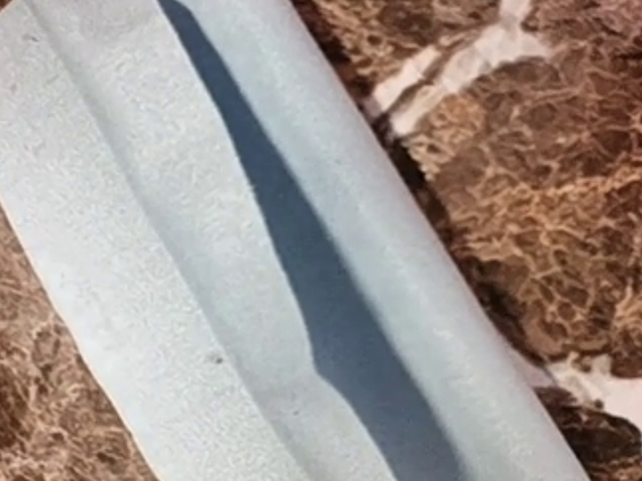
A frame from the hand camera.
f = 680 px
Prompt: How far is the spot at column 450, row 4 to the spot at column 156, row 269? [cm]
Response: 6.6 cm

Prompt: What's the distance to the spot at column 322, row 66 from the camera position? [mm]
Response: 104 mm

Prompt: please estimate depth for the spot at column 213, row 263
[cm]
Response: 11.1 cm

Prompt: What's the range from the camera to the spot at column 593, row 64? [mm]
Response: 100 mm

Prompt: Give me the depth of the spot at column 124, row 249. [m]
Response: 0.118 m

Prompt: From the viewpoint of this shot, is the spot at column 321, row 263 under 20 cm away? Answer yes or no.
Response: Yes

